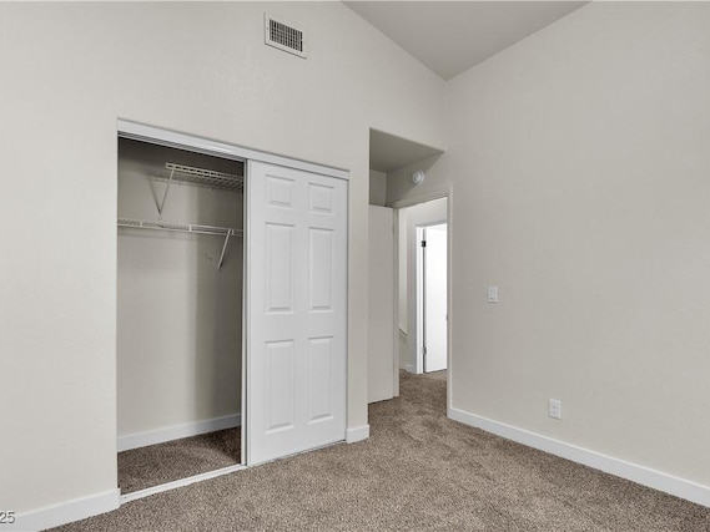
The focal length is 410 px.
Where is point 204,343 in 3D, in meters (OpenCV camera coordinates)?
(-1.20, 0.61, 3.20)

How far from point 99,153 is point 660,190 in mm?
3043

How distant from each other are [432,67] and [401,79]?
0.41m

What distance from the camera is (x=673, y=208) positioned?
7.62 ft

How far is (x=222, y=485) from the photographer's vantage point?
2.30 meters

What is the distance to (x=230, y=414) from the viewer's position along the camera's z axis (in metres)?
3.32

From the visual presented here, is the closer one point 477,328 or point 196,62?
point 196,62

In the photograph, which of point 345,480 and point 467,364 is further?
point 467,364

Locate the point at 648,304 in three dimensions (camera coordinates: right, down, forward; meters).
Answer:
(1.69, 0.22, 2.42)

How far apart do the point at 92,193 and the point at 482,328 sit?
284 centimetres

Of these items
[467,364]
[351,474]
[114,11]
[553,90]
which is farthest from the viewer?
[467,364]

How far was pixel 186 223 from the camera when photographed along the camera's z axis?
3.10 meters

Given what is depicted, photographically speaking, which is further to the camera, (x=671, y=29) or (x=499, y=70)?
(x=499, y=70)

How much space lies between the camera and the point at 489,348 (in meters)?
3.30

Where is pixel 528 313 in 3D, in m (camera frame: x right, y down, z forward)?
(1.27, 0.35, 3.04)

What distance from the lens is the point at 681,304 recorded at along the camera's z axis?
7.49 ft

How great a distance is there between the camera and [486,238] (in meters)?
3.35

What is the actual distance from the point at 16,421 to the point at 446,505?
6.89 feet

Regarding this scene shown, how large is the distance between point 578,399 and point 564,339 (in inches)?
15.4

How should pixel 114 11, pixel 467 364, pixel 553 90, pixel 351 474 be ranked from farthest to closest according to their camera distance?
pixel 467 364 > pixel 553 90 > pixel 351 474 > pixel 114 11

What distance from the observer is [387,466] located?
2579 mm

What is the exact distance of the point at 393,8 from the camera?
2.96m

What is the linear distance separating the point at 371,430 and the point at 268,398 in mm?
998
